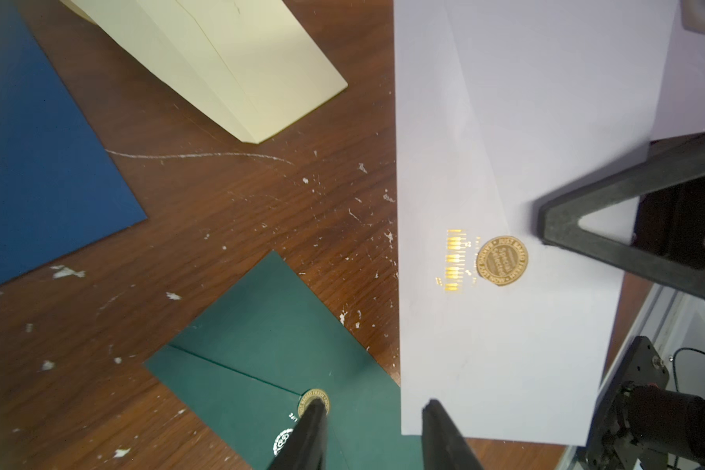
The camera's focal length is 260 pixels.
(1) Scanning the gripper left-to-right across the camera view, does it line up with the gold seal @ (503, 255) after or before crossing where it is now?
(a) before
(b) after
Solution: b
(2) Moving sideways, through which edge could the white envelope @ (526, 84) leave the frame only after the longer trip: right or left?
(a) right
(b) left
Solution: b
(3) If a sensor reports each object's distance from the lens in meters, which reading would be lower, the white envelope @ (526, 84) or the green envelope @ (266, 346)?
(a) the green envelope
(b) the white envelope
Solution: b
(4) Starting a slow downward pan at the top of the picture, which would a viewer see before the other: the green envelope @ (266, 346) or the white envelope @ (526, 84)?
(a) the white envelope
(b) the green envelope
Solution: a
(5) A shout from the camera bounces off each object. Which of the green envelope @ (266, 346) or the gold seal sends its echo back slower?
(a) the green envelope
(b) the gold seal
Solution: a
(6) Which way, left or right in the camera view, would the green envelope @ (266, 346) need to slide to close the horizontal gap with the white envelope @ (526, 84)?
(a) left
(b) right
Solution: b
